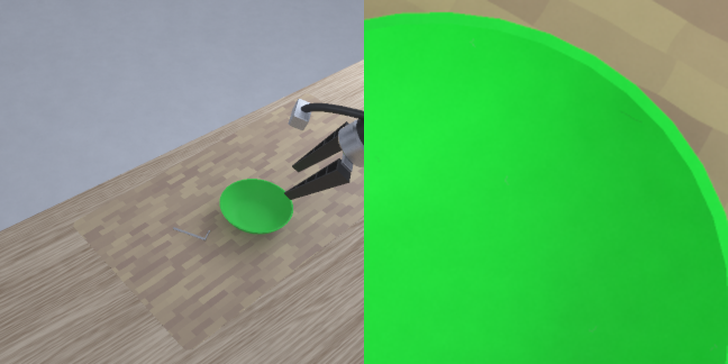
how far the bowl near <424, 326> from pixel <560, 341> It's about 3.5 centimeters.
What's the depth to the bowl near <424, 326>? It's 22.6 centimeters away.
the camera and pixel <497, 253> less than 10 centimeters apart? nope
